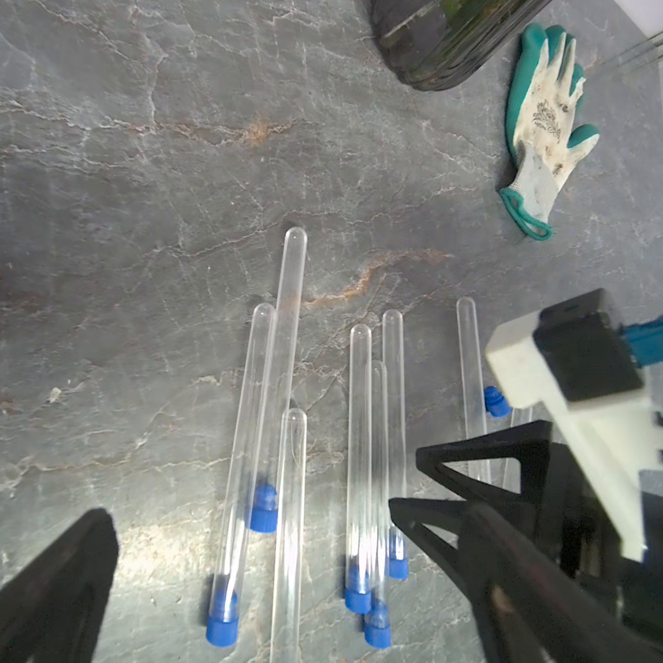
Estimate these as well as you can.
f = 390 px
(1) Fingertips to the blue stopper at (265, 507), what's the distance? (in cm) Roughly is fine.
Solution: ~12 centimetres.
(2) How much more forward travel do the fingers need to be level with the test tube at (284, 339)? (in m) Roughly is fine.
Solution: ~0.14 metres.
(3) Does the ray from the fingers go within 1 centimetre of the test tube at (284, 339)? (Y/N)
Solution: N.
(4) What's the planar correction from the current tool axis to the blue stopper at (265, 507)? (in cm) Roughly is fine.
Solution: 1 centimetre to the left, 9 centimetres down.
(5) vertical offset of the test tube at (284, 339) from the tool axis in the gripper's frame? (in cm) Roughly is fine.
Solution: It's 3 centimetres down in the gripper's frame.
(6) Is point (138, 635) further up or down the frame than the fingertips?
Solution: In the frame, point (138, 635) appears further down.
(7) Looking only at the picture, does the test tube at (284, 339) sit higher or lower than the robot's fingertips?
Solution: The test tube at (284, 339) is higher in the picture.
